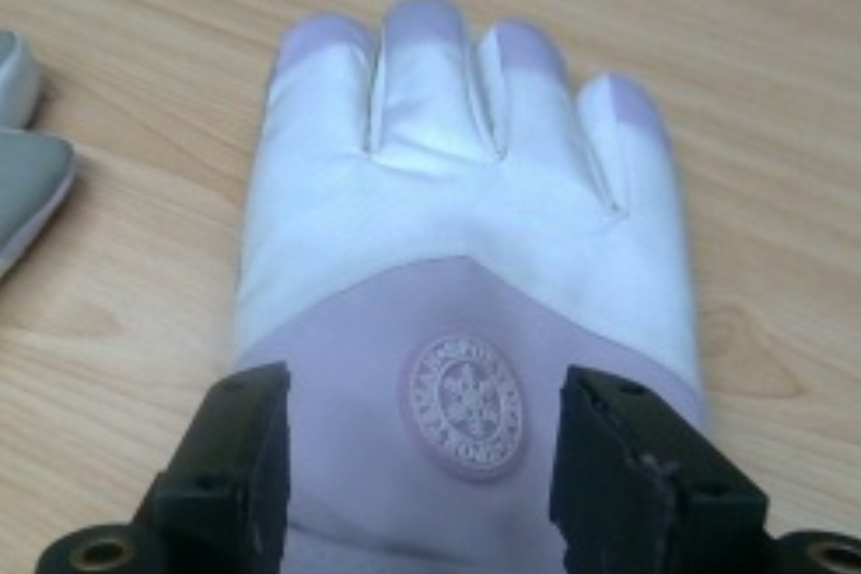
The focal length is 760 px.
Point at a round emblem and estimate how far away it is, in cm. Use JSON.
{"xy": [467, 407], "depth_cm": 12.8}
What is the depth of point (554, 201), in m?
0.172
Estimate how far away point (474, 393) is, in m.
0.129
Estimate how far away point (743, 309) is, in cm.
20.1
